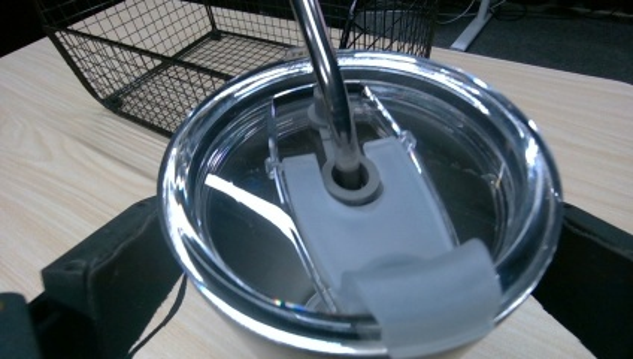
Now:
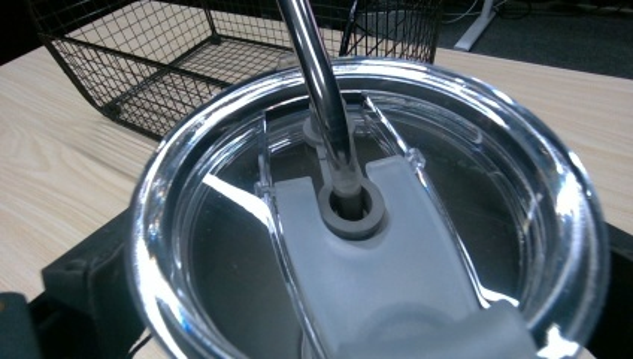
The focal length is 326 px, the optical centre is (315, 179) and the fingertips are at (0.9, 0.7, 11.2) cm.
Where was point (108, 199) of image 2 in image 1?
[111, 189]
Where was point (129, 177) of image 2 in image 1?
[131, 167]
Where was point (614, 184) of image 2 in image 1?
[596, 179]
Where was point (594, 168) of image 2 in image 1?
[579, 163]
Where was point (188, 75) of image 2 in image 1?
[192, 68]
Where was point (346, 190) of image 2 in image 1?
[347, 165]
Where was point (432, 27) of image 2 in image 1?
[427, 26]
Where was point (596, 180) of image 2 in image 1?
[579, 174]
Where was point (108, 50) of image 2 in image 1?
[112, 42]
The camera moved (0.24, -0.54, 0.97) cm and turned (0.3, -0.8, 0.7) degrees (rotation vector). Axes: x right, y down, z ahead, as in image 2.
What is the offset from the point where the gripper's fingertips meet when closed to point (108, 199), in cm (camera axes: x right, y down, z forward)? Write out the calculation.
Match in image 1: (111, 189)
Lens distortion: small
With the camera's turn undone = (111, 189) rotated by (-0.3, 0.8, -0.7) degrees = (117, 193)
Parallax in x = 117 - 108 = 9 px, too small to triangulate
Estimated depth ≈ 29.0 cm
Right of the camera ≈ -18.7 cm
Down from the camera ≈ 1.8 cm
Offset = (right, down, depth) - fingertips = (-18.7, 1.8, 29.0) - (0.9, 0.7, 11.2) = (-19.6, 1.1, 17.8) cm
Between the fingers? no
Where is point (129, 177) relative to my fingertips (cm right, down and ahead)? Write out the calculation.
Match in image 1: (131, 167)
Lens distortion: small
With the camera's turn undone = (131, 167) rotated by (-0.3, 0.8, -0.7) degrees = (137, 171)
Parallax in x = 137 - 129 = 8 px, too small to triangulate
Estimated depth ≈ 30.6 cm
Right of the camera ≈ -17.7 cm
Down from the camera ≈ -0.2 cm
Offset = (right, down, depth) - fingertips = (-17.7, -0.2, 30.6) - (0.9, 0.7, 11.2) = (-18.6, -0.9, 19.4) cm
Between the fingers? no
